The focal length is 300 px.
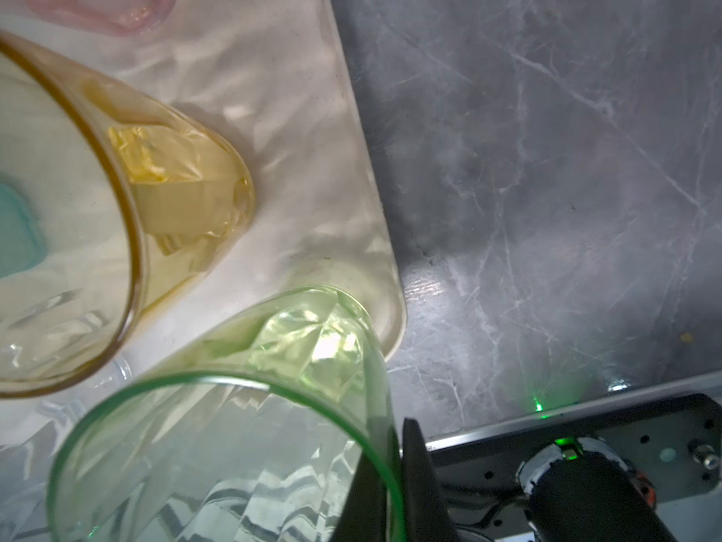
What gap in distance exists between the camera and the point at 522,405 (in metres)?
0.187

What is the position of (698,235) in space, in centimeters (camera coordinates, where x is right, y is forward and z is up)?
(18.7, 14.9, 1.9)

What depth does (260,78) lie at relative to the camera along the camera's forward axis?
143 mm

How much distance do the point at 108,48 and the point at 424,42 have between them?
5.60 inches

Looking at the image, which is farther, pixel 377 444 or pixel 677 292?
pixel 677 292

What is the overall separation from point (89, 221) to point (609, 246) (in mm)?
277

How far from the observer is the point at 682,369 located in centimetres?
17.2

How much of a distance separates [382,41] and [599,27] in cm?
10.1

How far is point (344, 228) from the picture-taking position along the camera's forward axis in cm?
16.0

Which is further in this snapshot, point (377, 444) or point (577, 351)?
point (577, 351)

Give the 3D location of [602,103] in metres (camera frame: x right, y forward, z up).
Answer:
(0.119, 0.136, 0.077)

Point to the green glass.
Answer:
(239,450)

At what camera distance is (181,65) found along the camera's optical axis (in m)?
0.145

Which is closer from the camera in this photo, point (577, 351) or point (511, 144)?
point (511, 144)

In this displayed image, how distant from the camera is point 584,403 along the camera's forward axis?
18.3 centimetres

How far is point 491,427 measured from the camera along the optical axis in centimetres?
19.4

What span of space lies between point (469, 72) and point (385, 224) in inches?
3.08

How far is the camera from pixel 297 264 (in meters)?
0.168
